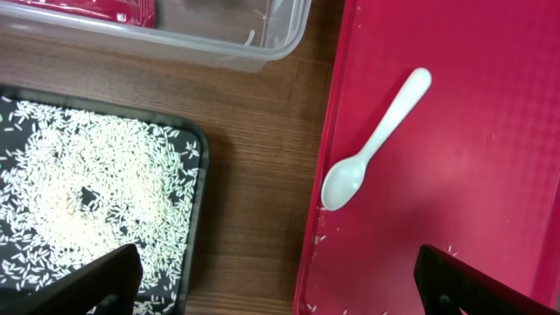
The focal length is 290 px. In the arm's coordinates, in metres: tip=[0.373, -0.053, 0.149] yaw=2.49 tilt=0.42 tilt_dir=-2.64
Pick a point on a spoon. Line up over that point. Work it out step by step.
Spoon: pixel (346, 173)
Where the gripper would land: (247, 183)
Gap right in the picture ~ 0.090 m
Gap up in the picture ~ 0.009 m
Picture right, in the arm's axes = (cos(yaw), sin(yaw)) = (cos(2.49), sin(2.49)) = (-0.795, 0.606)
Picture up, in the arm's axes = (-sin(yaw), cos(yaw)) = (-0.606, -0.795)
Move = gap right * picture right + gap up * picture up = 0.090 * (-0.795, 0.606) + 0.009 * (-0.606, -0.795) = (-0.077, 0.047) m
New position = tip + move = (0.373, -0.053) + (-0.077, 0.047) = (0.296, -0.006) m
Distance to move = sqrt((-0.077)**2 + 0.047**2) = 0.090 m
Already lined up (within 0.02 m)? 0.090 >= 0.02, so no
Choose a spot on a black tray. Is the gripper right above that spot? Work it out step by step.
Black tray: pixel (16, 93)
Where the gripper would land: (247, 183)
Gap right in the picture ~ -0.174 m
Gap up in the picture ~ 0.073 m
Picture right, in the arm's axes = (cos(yaw), sin(yaw)) = (cos(2.49), sin(2.49)) = (-0.795, 0.606)
Picture up, in the arm's axes = (-sin(yaw), cos(yaw)) = (-0.606, -0.795)
Move = gap right * picture right + gap up * picture up = -0.174 * (-0.795, 0.606) + 0.073 * (-0.606, -0.795) = (0.094, -0.163) m
New position = tip + move = (0.373, -0.053) + (0.094, -0.163) = (0.467, -0.216) m
Distance to move = sqrt(0.094**2 + (-0.163)**2) = 0.188 m
Lined up (within 0.02 m)? 0.188 >= 0.02, so no
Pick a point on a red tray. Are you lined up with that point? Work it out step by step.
Red tray: pixel (456, 193)
Where the gripper would land: (247, 183)
Gap right in the picture ~ 0.214 m
Gap up in the picture ~ -0.015 m
Picture right, in the arm's axes = (cos(yaw), sin(yaw)) = (cos(2.49), sin(2.49)) = (-0.795, 0.606)
Picture up, in the arm's axes = (-sin(yaw), cos(yaw)) = (-0.606, -0.795)
Move = gap right * picture right + gap up * picture up = 0.214 * (-0.795, 0.606) + (-0.015) * (-0.606, -0.795) = (-0.161, 0.142) m
New position = tip + move = (0.373, -0.053) + (-0.161, 0.142) = (0.212, 0.089) m
Distance to move = sqrt((-0.161)**2 + 0.142**2) = 0.215 m
Lined up (within 0.02 m)? 0.215 >= 0.02, so no
